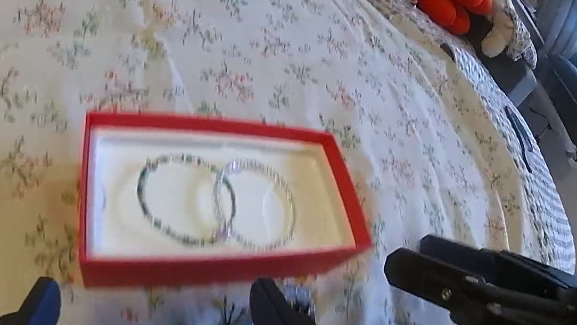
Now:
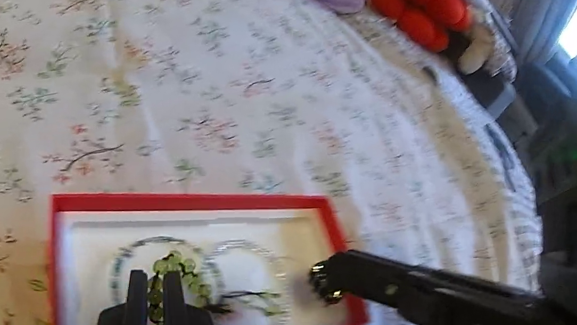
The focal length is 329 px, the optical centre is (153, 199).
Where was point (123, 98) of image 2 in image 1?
[150, 53]
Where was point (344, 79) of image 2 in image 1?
[359, 48]
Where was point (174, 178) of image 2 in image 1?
hidden
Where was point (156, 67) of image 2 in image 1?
[181, 27]
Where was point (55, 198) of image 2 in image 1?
[88, 116]
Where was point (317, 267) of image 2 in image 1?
moved
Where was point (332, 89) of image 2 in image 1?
[347, 55]
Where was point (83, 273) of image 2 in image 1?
[110, 181]
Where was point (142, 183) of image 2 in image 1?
hidden
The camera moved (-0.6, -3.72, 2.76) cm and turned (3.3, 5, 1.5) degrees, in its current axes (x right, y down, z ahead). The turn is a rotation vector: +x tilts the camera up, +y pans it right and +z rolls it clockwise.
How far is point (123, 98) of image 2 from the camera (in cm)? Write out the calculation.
In image 1: (150, 53)
Lens distortion: too large to triangulate
Estimated depth ≈ 27.7 cm
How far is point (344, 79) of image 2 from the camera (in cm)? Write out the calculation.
In image 1: (359, 48)
Lens distortion: too large to triangulate
Estimated depth ≈ 38.7 cm
